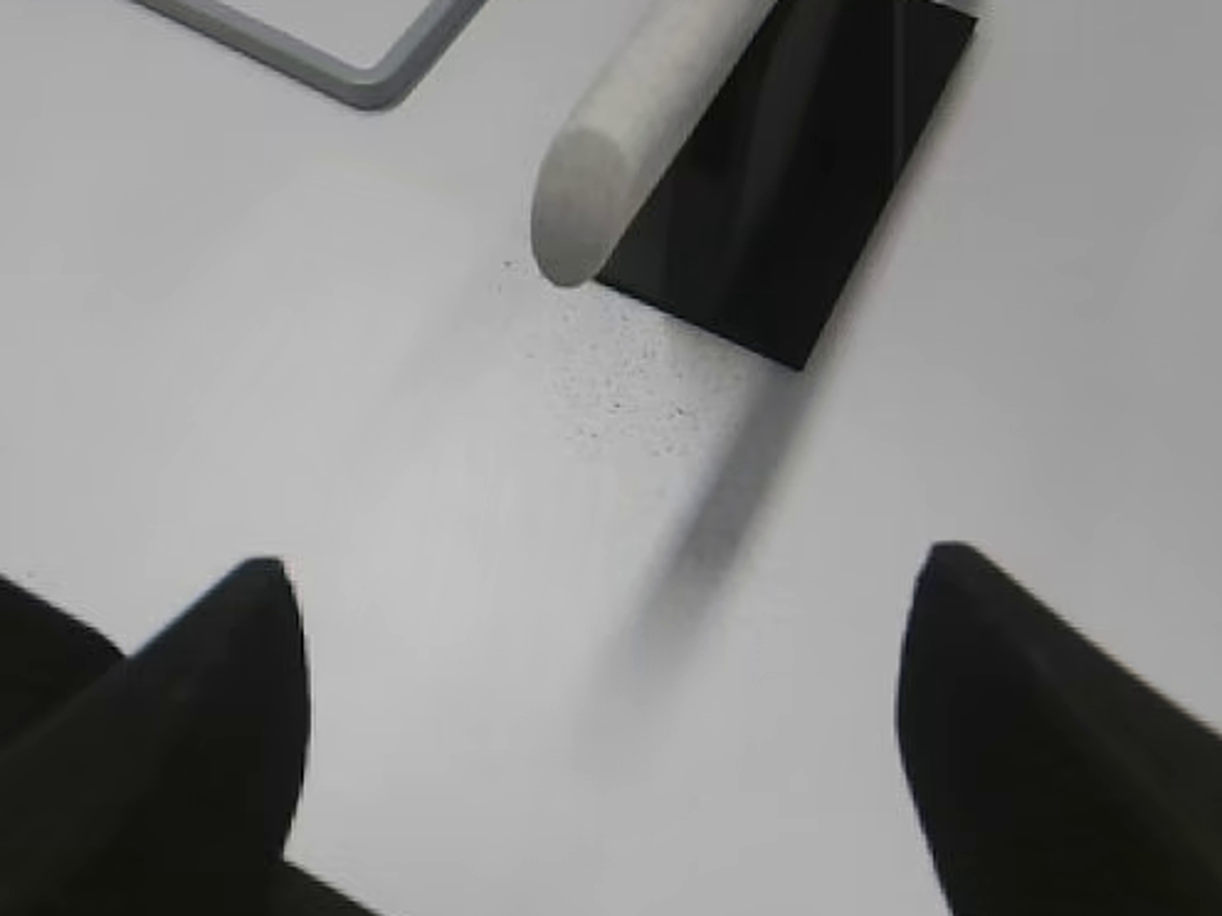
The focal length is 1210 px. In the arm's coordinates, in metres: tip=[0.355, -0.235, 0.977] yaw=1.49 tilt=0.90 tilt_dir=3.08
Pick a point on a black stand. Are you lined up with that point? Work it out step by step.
Black stand: at (803, 218)
Where the gripper would land if lowered vertically: (613, 866)
Error right in the image ≈ 0.062 m
Error up in the image ≈ 0.191 m
Image right, in the arm's axes = (cos(yaw), sin(yaw)) = (cos(1.49), sin(1.49)) = (0.081, 0.997)
Image up, in the arm's axes = (-sin(yaw), cos(yaw)) = (-0.997, 0.081)
Move = error right × image right + error up × image up = 0.062 × (0.081, 0.997) + 0.191 × (-0.997, 0.081) = (-0.185, 0.077) m
New position = tip + move = (0.355, -0.235) + (-0.185, 0.077) = (0.170, -0.158) m
Distance to move = √((-0.185)² + 0.077²) = 0.200 m
Lined up (within 0.02 m)? 0.200 ≥ 0.02, so no
